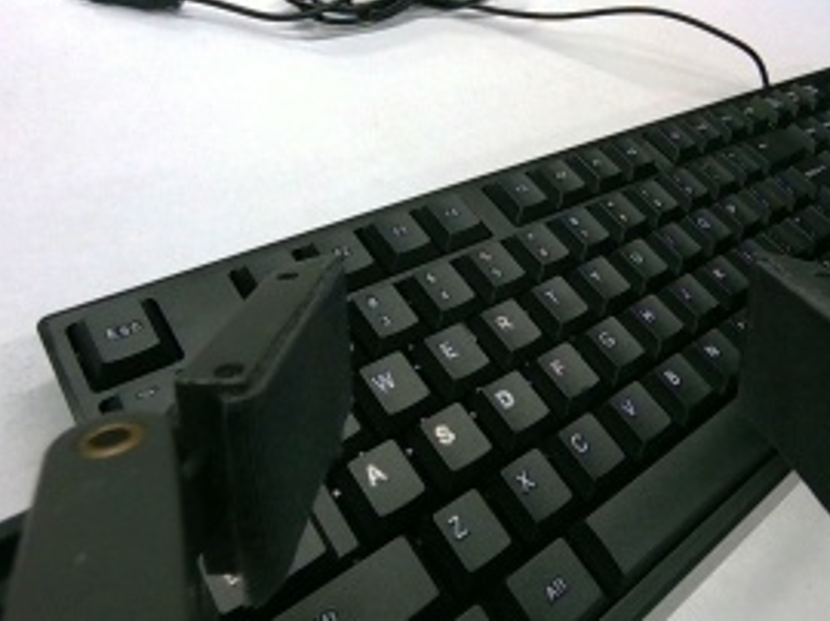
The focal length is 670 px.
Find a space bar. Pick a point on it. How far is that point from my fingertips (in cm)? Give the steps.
Where the fingertips would meet: at (551, 296), depth: about 11.4 cm
Space bar: at (677, 490), depth: about 16.4 cm
Forward = object depth - fingertip depth = 16.4 - 11.4 = 5.0 cm
Right of the fingertips: about 3.5 cm
Down from the fingertips: about 5.1 cm
Total distance = sqrt(forward^2 + right^2 + down^2) = sqrt(5.0^2 + 3.5^2 + 5.1^2) = 8.0 cm
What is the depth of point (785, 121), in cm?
31.5
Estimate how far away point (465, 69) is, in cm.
31.0
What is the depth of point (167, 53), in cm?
26.1
